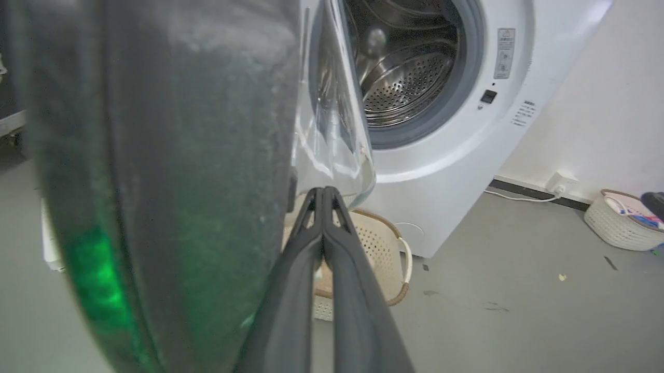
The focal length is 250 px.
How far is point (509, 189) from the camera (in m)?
1.147
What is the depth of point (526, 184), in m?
1.123
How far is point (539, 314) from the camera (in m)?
0.677
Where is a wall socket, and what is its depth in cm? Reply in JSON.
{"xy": [563, 179], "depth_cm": 104.6}
